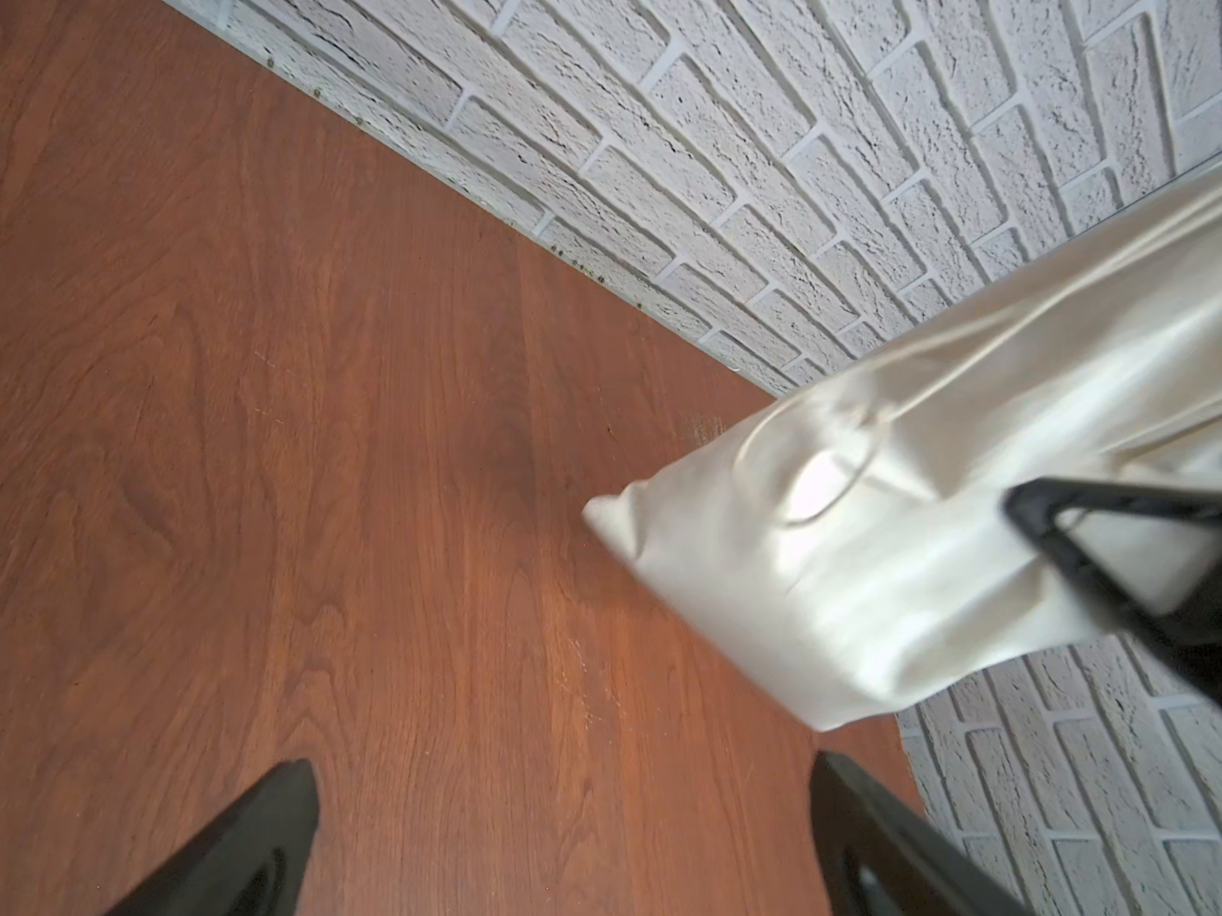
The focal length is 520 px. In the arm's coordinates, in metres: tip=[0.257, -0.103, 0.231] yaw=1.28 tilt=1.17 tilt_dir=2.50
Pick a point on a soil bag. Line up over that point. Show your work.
Soil bag: pixel (881, 579)
Spot straight below the gripper: (265, 816)
Gap right in the picture: about 0.170 m
Gap up in the picture: about 0.078 m
Picture right, in the arm's axes = (cos(yaw), sin(yaw)) = (cos(1.28), sin(1.28)) = (0.287, 0.958)
Picture up, in the arm's axes = (-sin(yaw), cos(yaw)) = (-0.958, 0.287)
Move = gap right * picture right + gap up * picture up = 0.170 * (0.287, 0.958) + 0.078 * (-0.958, 0.287) = (-0.026, 0.185) m
Goal = tip + move = (0.257, -0.103) + (-0.026, 0.185) = (0.231, 0.082) m
Length of the move = sqrt((-0.026)^2 + 0.185^2) = 0.187 m
Lined up already (within 0.02 m)? 0.187 >= 0.02, so no
